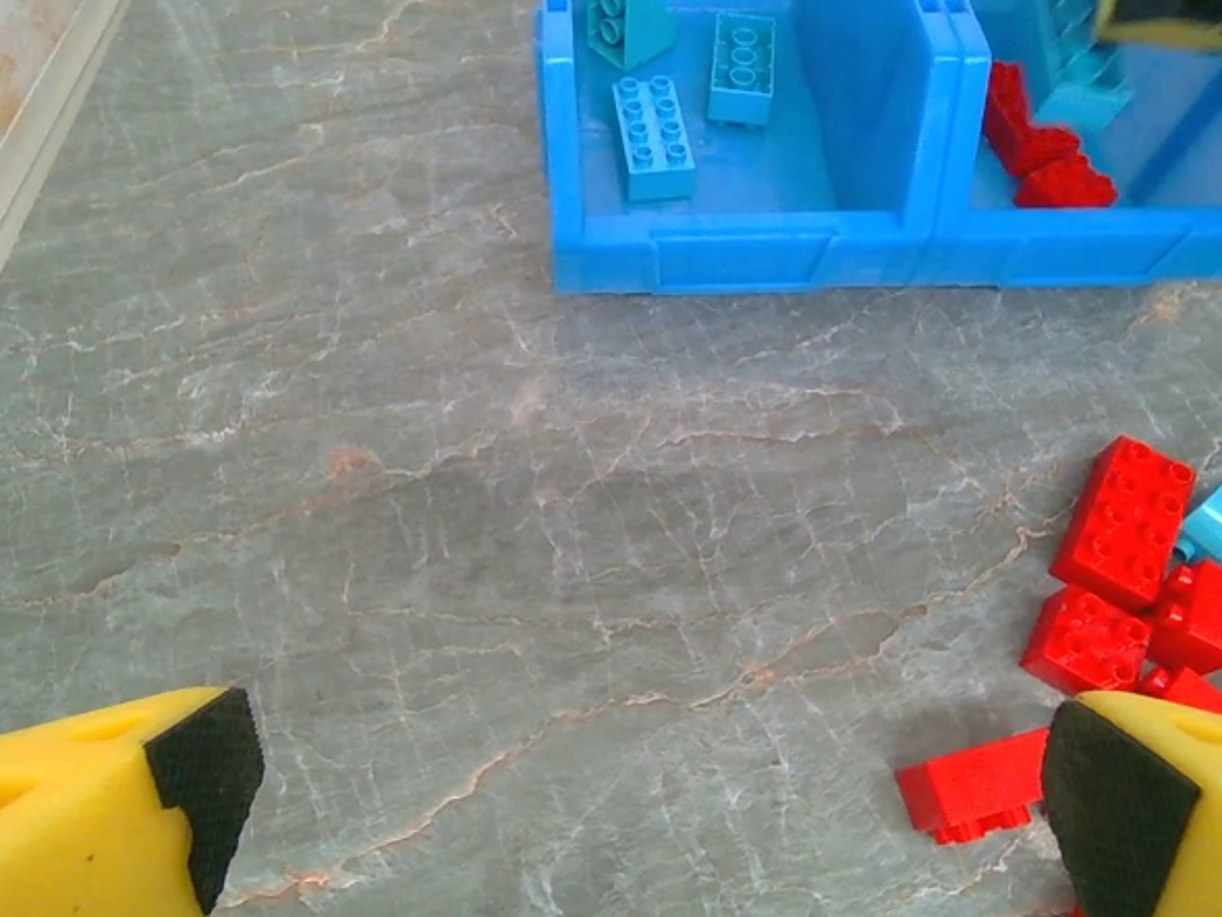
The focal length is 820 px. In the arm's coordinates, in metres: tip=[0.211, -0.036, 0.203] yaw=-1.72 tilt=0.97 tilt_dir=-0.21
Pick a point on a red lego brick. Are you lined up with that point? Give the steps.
Red lego brick: pixel (969, 793)
Where the gripper would land, going straight down: (613, 834)
Gap right in the picture: about 0.108 m
Gap up in the picture: about 0.009 m
Picture right, in the arm's axes = (cos(yaw), sin(yaw)) = (cos(-1.72), sin(-1.72)) = (-0.149, -0.989)
Picture up, in the arm's axes = (-sin(yaw), cos(yaw)) = (0.989, -0.149)
Move = gap right * picture right + gap up * picture up = 0.108 * (-0.149, -0.989) + 0.009 * (0.989, -0.149) = (-0.007, -0.108) m
Goal = tip + move = (0.211, -0.036) + (-0.007, -0.108) = (0.204, -0.144) m
Distance to move = sqrt((-0.007)^2 + (-0.108)^2) = 0.108 m
Lined up (within 0.02 m)? 0.108 >= 0.02, so no
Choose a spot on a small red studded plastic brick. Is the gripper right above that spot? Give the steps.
Small red studded plastic brick: pixel (1117, 548)
Where the gripper would land, going straight down: (613, 834)
Gap right in the picture: about 0.185 m
Gap up in the picture: about 0.094 m
Picture right, in the arm's axes = (cos(yaw), sin(yaw)) = (cos(-1.72), sin(-1.72)) = (-0.149, -0.989)
Picture up, in the arm's axes = (-sin(yaw), cos(yaw)) = (0.989, -0.149)
Move = gap right * picture right + gap up * picture up = 0.185 * (-0.149, -0.989) + 0.094 * (0.989, -0.149) = (0.065, -0.197) m
Goal = tip + move = (0.211, -0.036) + (0.065, -0.197) = (0.276, -0.233) m
Distance to move = sqrt(0.065^2 + (-0.197)^2) = 0.207 m
Lined up (within 0.02 m)? 0.207 >= 0.02, so no
